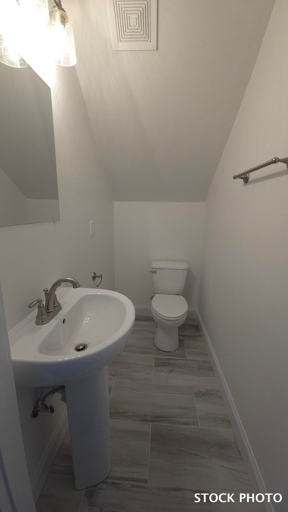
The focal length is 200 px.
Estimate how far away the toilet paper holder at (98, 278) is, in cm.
156.1
